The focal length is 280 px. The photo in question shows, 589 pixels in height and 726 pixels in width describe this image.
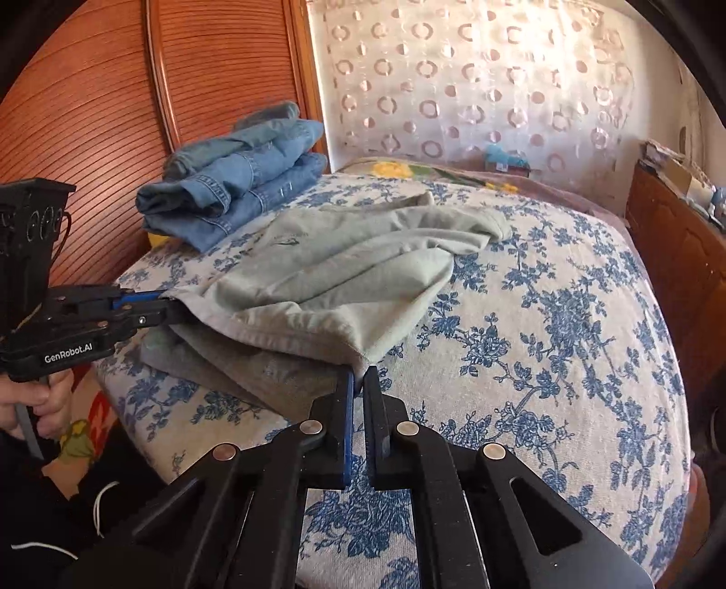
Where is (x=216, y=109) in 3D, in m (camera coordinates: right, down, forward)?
(-0.500, -0.690, 0.740)

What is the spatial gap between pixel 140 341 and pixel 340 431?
24.7 centimetres

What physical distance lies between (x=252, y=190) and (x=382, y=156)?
1998mm

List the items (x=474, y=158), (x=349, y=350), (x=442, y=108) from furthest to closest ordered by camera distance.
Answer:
1. (x=474, y=158)
2. (x=442, y=108)
3. (x=349, y=350)

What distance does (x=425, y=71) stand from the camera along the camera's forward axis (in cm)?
141.3

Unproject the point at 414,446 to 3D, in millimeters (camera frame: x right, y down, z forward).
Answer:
(16, 41, 69)

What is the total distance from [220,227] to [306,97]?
1.194 metres

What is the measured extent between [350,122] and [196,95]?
1582mm

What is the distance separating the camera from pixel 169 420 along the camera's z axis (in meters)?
0.153

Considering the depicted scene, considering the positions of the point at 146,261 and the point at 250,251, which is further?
the point at 146,261

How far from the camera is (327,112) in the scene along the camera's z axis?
76.75 inches

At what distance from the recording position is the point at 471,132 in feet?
5.215

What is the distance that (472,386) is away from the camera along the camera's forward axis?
6.07 inches

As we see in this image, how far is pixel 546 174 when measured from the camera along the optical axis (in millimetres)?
1479

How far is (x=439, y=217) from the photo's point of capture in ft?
0.749

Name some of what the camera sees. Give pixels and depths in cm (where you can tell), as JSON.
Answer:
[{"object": "blue floral cover", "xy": [545, 317], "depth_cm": 18.4}, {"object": "wooden slatted wall", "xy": [91, 113]}]

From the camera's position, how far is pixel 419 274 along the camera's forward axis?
0.188 metres

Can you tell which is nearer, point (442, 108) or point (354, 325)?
point (354, 325)
